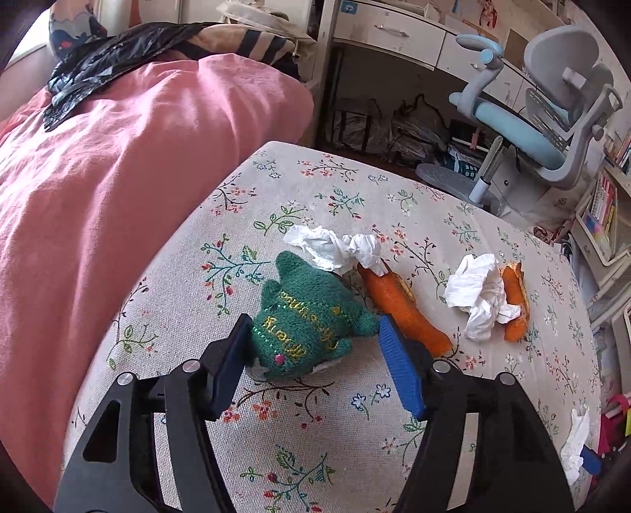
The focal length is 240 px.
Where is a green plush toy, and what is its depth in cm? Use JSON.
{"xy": [308, 328], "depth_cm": 10.5}
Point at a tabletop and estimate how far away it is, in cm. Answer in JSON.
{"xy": [300, 442], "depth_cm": 9.1}
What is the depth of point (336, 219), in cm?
18.8
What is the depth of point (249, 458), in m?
0.081
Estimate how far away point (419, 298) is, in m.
0.155
